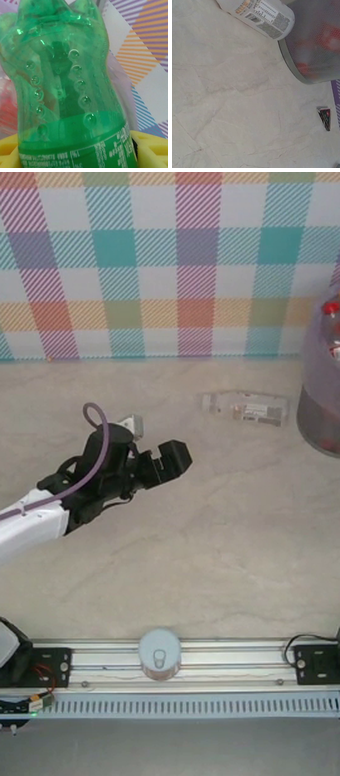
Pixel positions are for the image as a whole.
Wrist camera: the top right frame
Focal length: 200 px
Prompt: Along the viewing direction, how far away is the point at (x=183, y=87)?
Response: 10.3 inches

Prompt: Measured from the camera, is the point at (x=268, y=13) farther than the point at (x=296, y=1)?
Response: No

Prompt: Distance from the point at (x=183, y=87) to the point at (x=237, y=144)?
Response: 4.7 inches

